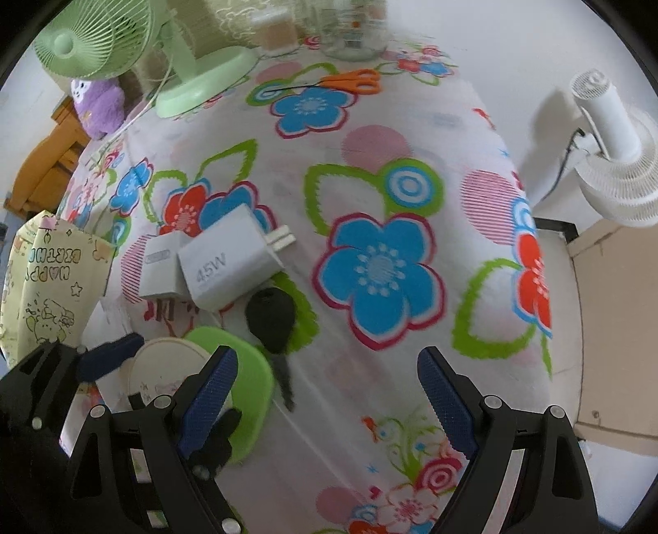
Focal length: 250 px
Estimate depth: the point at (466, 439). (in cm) 6 cm.
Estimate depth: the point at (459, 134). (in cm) 17 cm.
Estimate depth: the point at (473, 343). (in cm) 13 cm.
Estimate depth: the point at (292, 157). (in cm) 18 cm.
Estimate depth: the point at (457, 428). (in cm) 7 cm.
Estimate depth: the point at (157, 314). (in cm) 16 cm.
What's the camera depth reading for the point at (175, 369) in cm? 12 cm.
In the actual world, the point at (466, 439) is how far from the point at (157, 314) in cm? 21 cm.
